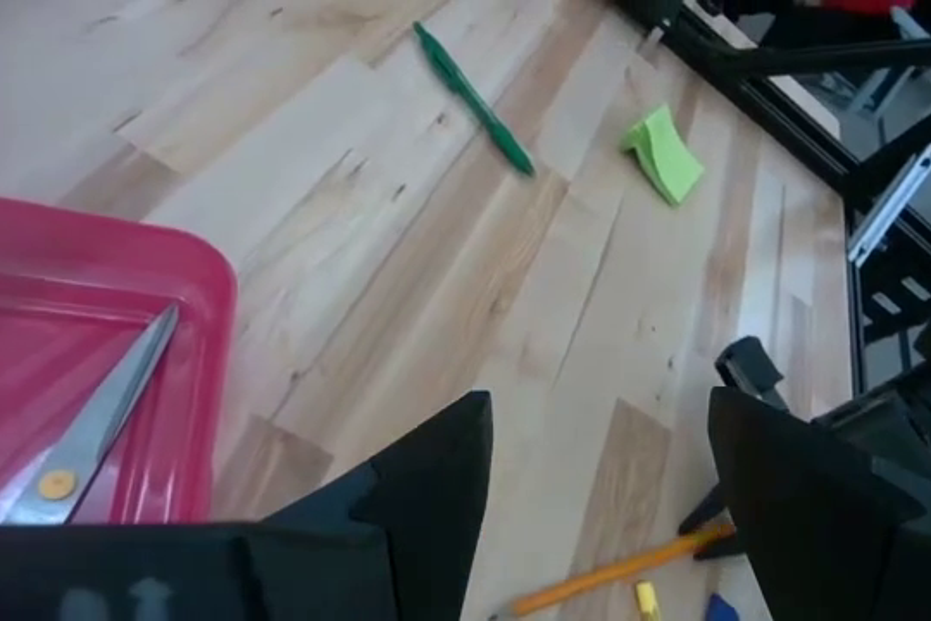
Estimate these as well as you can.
Q1. need to line up on the green pen at <447, 69>, how much each way
1. 3.3 inches to the right / 3.4 inches up
2. 3.3 inches to the left / 3.4 inches down
3. 3.3 inches to the left / 3.4 inches up
4. 3.3 inches to the right / 3.4 inches down
A1. 3. 3.3 inches to the left / 3.4 inches up

Q2. need to line up on the orange pencil at <650, 559>, how much each way
1. 1.9 inches to the left / 7.2 inches down
2. 1.9 inches to the right / 7.2 inches down
3. 1.9 inches to the right / 7.2 inches up
4. 1.9 inches to the left / 7.2 inches up
A2. 2. 1.9 inches to the right / 7.2 inches down

Q3. need to line up on the yellow marker at <647, 594>, how much each way
1. 1.7 inches to the left / 7.5 inches up
2. 1.7 inches to the right / 7.5 inches down
3. 1.7 inches to the left / 7.5 inches down
4. 1.7 inches to the right / 7.5 inches up
A3. 2. 1.7 inches to the right / 7.5 inches down

Q4. Find the left/right offset of the red case at <90, 273> relative to the tips of the gripper.
1. 7.8 inches to the right
2. 7.8 inches to the left
A4. 2. 7.8 inches to the left

Q5. how much further forward from the fingertips to the yellow marker at <647, 594>
1. 2.5 inches
2. 0.5 inches
3. 1.1 inches
4. 5.4 inches
A5. 4. 5.4 inches

